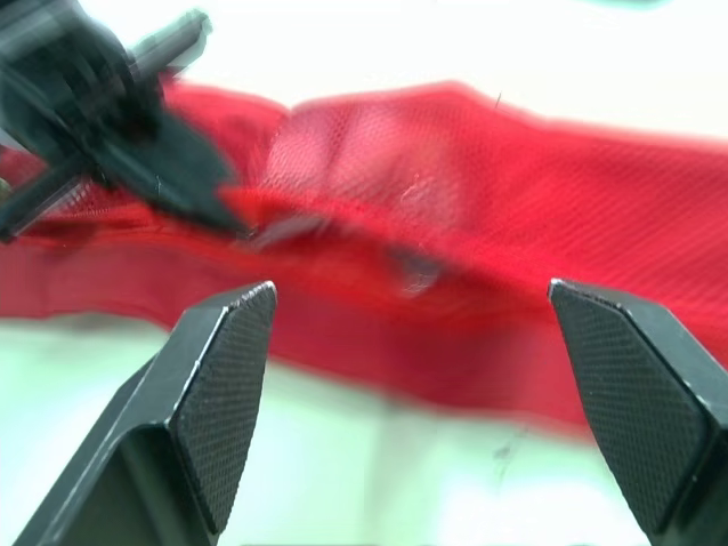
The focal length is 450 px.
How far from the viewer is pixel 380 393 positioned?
160mm

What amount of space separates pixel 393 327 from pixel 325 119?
11.6cm

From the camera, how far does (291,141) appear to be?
0.215 m

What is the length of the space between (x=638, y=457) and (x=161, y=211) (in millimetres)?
169

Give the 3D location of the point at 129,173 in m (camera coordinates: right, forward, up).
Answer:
(-0.088, 0.166, 0.038)

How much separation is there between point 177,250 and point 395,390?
10.1 cm

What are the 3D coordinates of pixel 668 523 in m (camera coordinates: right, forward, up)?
(0.045, 0.065, -0.037)

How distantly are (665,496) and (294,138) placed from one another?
197mm

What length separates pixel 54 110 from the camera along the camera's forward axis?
148 mm

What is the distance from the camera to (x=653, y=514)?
6.7 centimetres

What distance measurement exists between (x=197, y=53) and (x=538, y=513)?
213mm

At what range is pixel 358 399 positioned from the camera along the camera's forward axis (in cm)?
15.9

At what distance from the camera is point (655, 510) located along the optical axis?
67 millimetres

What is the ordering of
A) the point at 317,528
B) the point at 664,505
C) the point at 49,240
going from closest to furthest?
the point at 664,505 → the point at 317,528 → the point at 49,240

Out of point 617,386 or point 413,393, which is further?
point 413,393

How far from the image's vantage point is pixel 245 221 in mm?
172

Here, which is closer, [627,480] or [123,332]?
[627,480]

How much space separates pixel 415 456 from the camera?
148mm

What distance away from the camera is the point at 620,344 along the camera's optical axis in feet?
0.245

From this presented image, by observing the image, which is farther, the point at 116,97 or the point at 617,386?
the point at 116,97

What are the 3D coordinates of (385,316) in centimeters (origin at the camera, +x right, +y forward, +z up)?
(0.8, 16.6, -1.6)

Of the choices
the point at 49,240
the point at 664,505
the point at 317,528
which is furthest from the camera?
the point at 49,240

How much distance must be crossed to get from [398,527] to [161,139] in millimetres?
162
